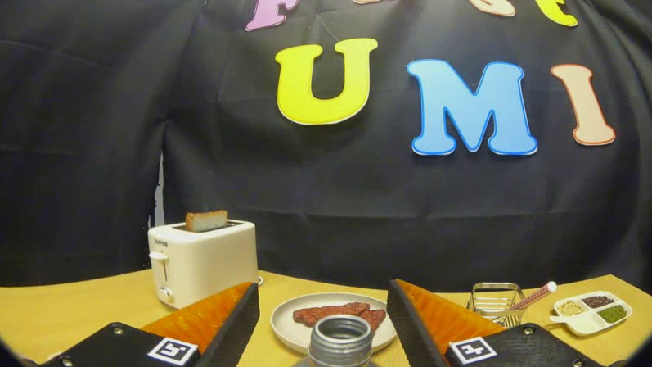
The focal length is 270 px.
Relative to the camera, point x=406, y=52 sits at a depth of 64 cm.
Point x=155, y=294 sits 42 cm from the camera.
Comparing point x=473, y=160 and point x=230, y=178, the smaller distance from the camera belongs to point x=473, y=160.
